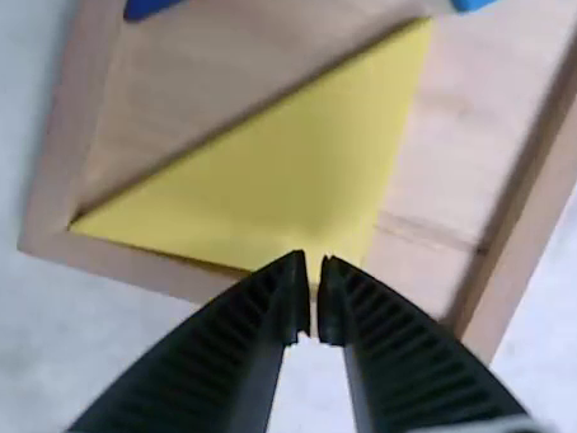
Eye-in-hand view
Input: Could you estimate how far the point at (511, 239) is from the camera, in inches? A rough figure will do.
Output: 6 in
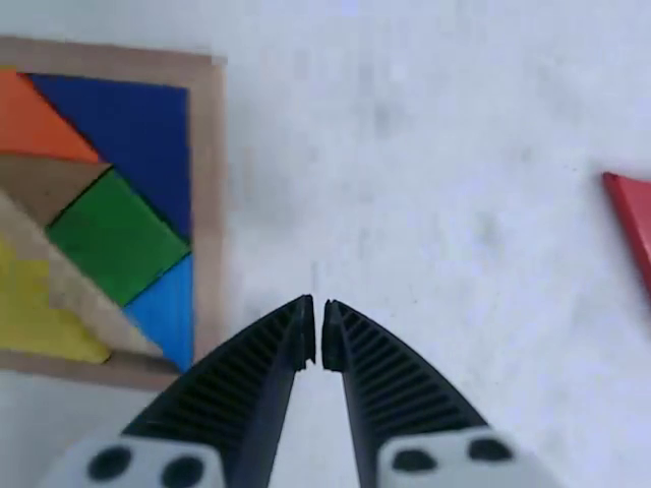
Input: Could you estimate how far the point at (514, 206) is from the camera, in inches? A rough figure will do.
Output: 6 in
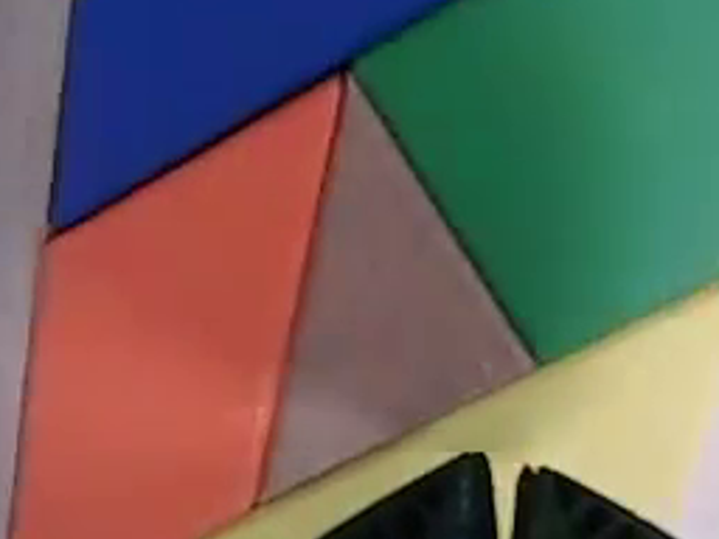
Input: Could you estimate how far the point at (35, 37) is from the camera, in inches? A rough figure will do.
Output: 5 in
